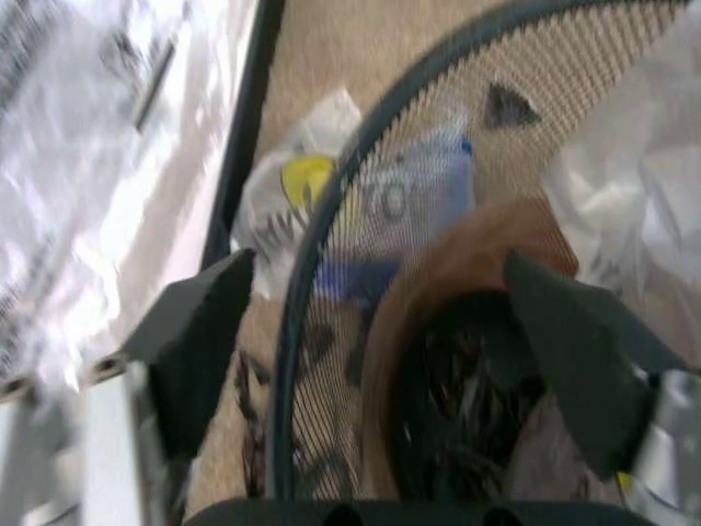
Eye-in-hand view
Q: is the camera less than 78 cm away from the spot at pixel <243, 433>
A: yes
Q: The spot at pixel <167, 56> is how far from the camera (cm)? No need to be exact. Just the number.
A: 18
Q: In three-dimensional space, how far apart are the spot at pixel <167, 56> and the spot at pixel <136, 193> (cm)? No need to be exact. Just the number.
A: 6
